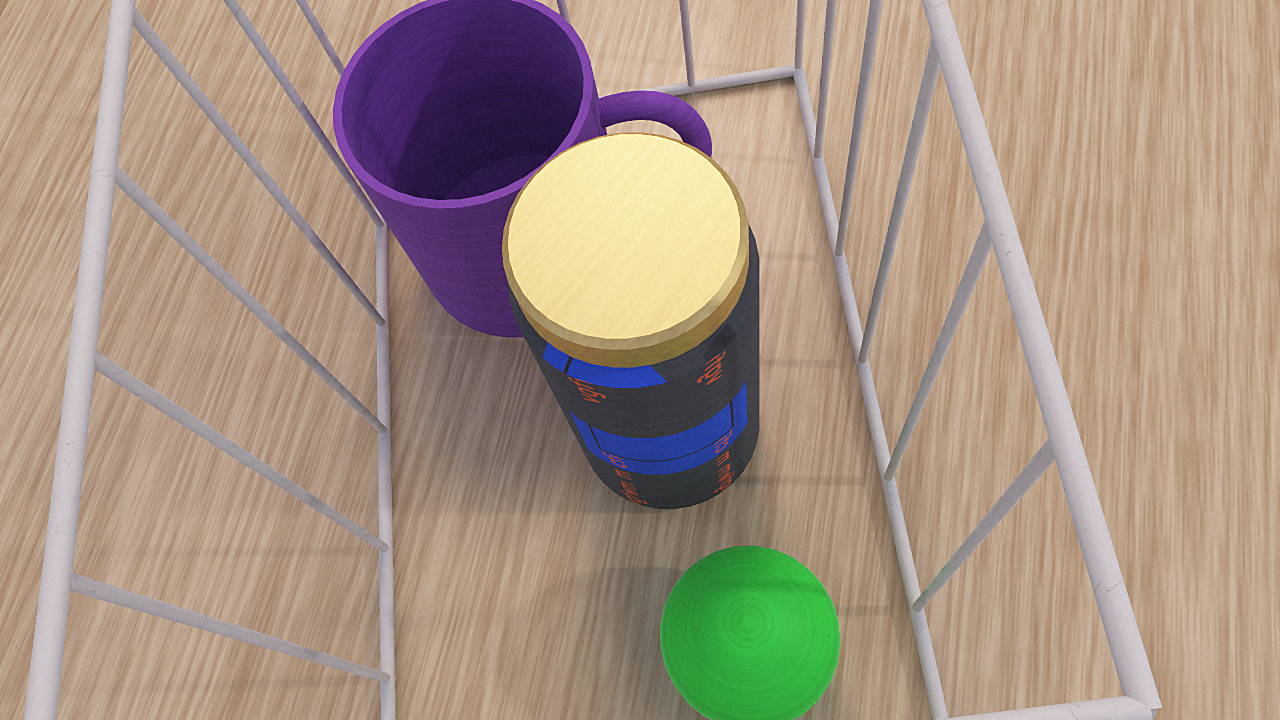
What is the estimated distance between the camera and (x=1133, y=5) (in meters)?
0.43

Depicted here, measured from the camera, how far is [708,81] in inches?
17.20

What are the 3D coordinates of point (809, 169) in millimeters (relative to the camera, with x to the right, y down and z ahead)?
(70, -79, 421)

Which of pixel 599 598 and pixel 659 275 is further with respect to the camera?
pixel 599 598

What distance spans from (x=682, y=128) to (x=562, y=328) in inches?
5.22

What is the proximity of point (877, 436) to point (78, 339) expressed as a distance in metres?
0.26

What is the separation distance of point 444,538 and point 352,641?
0.05 metres

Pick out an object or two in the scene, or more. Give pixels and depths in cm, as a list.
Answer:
- jar [642, 312]: 24.1 cm
- mug [474, 133]: 41.4 cm

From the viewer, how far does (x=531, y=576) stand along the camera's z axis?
0.37 meters

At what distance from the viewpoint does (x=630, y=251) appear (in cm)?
24.8

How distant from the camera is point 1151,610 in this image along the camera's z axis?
0.34 m

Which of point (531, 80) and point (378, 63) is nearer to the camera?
point (378, 63)

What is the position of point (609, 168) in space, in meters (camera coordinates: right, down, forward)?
(-0.008, -0.049, 0.258)

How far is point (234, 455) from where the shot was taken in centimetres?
26.5

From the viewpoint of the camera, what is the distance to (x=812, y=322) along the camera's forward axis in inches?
15.52

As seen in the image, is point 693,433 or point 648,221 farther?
point 693,433

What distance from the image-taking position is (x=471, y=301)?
0.38 meters

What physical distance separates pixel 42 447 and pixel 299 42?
0.21m
